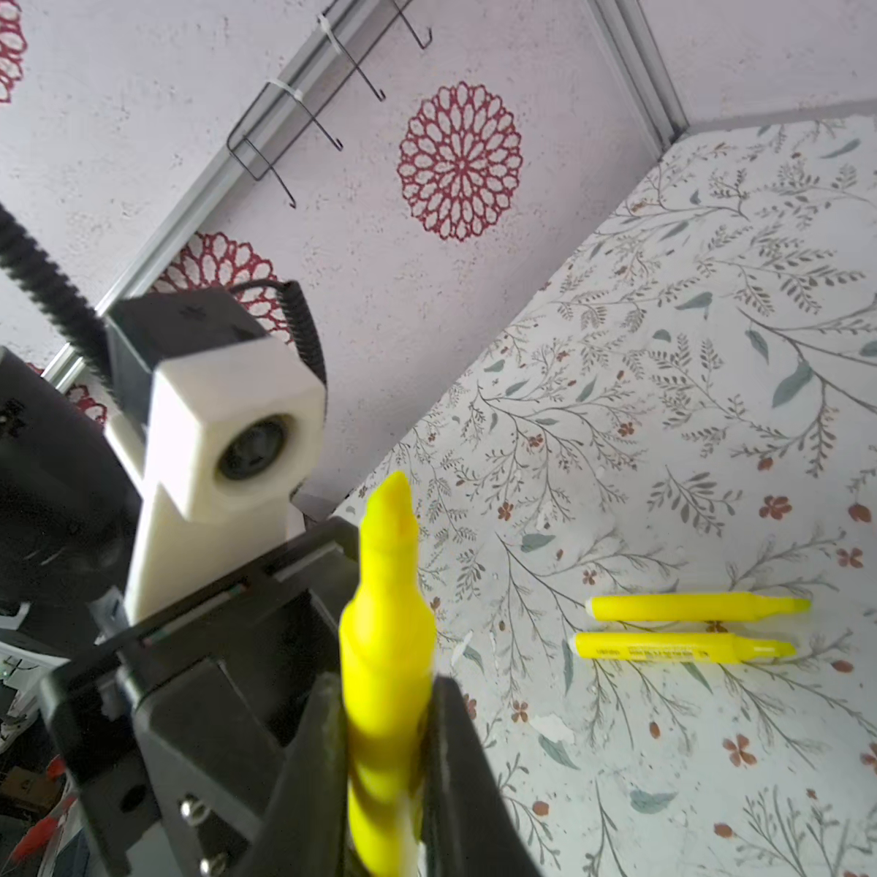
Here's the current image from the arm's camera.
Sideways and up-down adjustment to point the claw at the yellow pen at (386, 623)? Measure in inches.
Left 0.0 in and up 1.2 in
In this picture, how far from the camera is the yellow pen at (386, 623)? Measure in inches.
About 3.0 in
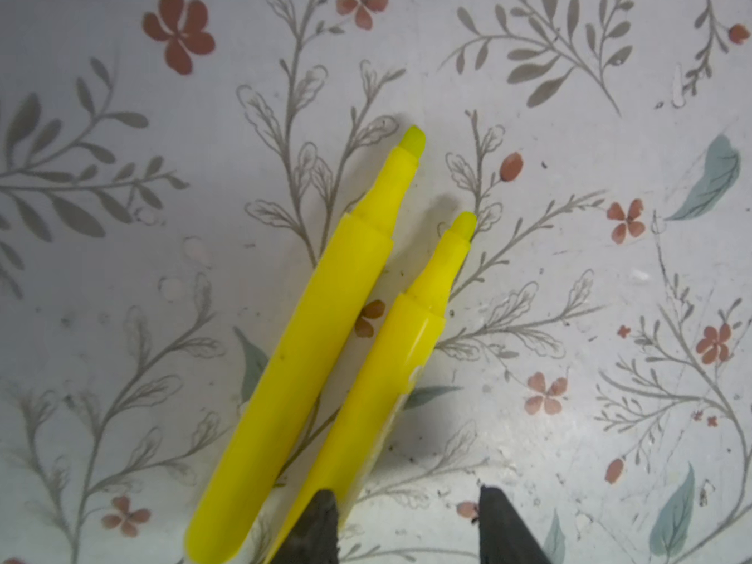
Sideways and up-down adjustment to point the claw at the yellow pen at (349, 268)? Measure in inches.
Left 0.7 in and up 2.1 in
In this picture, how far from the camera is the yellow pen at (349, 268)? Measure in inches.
About 3.6 in
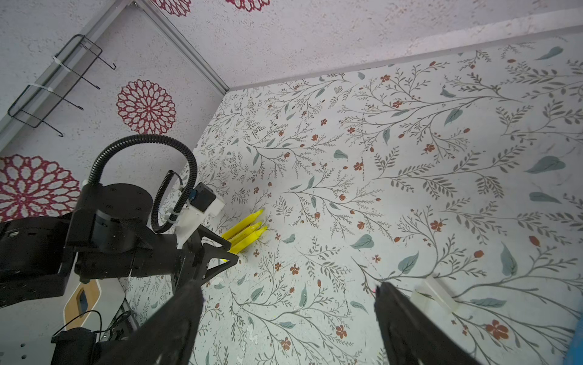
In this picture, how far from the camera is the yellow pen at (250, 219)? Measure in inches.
About 17.3 in
